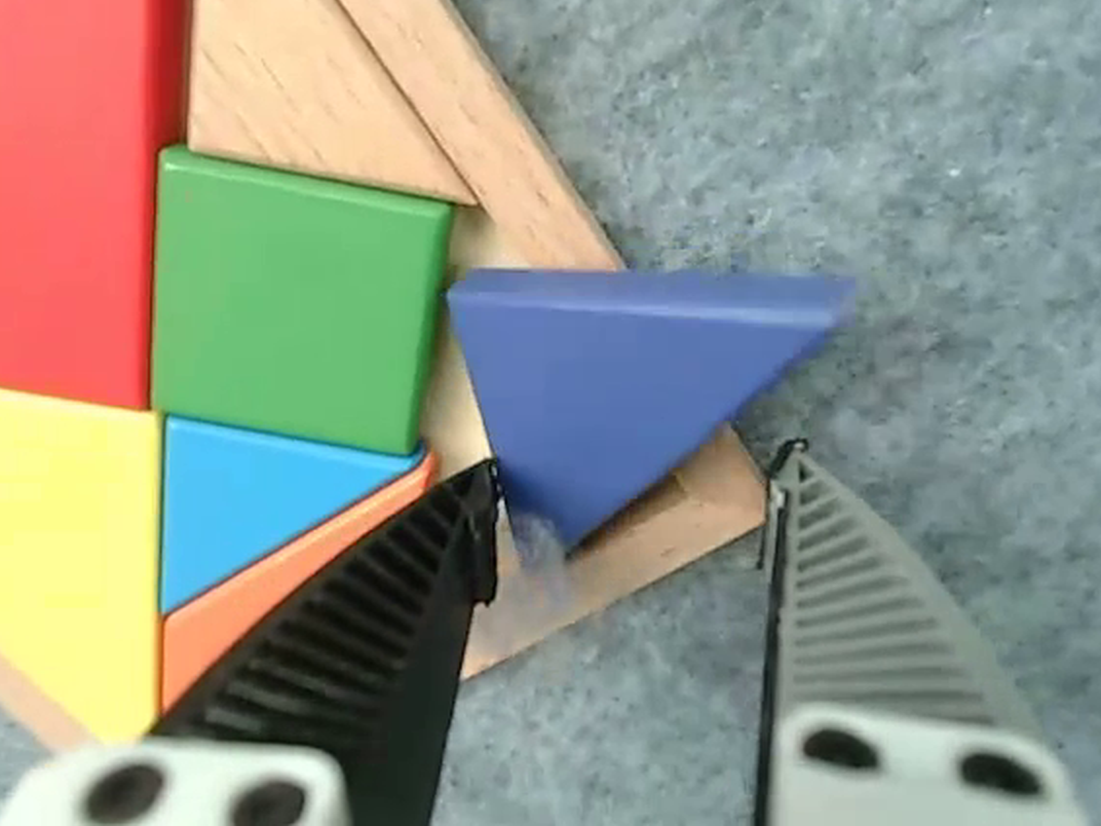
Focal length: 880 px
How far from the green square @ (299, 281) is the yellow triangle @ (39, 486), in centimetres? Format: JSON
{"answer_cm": 4.9}

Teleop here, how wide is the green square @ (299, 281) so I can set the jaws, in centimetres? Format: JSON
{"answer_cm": 3.5}

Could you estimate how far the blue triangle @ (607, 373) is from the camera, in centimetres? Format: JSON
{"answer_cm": 10.6}

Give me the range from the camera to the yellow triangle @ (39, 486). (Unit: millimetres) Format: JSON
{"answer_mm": 122}

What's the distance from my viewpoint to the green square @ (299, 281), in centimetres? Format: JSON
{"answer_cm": 11.0}

